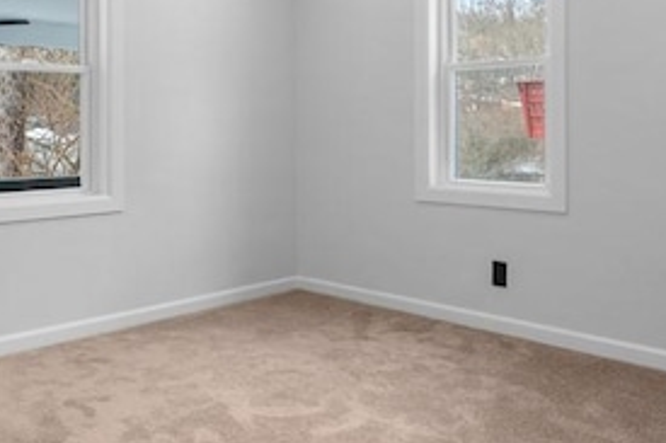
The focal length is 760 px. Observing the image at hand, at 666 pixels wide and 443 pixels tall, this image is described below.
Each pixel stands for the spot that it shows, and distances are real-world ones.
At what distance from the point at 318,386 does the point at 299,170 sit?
2.09 metres

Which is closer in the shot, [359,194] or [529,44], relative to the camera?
[529,44]

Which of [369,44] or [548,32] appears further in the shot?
[369,44]

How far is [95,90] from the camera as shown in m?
4.21

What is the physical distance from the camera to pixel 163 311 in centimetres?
454

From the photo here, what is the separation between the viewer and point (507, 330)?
420cm

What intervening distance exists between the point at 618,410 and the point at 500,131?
1.71 meters

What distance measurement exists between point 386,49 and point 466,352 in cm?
188

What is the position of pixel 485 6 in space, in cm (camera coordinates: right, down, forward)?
(87, -124, 430)

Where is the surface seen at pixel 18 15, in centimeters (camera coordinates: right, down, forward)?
(-168, -110, 393)

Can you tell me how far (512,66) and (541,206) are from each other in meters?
0.79

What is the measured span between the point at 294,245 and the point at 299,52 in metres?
1.33

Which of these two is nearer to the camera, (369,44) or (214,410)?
(214,410)

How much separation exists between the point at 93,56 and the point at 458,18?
2125 millimetres

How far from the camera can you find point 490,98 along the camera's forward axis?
4.32 m

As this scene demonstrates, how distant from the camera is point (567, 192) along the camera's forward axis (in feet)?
12.8

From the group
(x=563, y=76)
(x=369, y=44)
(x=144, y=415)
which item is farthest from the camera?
(x=369, y=44)

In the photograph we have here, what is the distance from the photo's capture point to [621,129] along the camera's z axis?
3.68m

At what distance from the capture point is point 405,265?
4.68m

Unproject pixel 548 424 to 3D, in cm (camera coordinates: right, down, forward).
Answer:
(81, 76, 300)

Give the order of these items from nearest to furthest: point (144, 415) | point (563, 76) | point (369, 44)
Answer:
point (144, 415) < point (563, 76) < point (369, 44)

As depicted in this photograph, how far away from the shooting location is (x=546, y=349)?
3953mm

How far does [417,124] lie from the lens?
4.52 meters
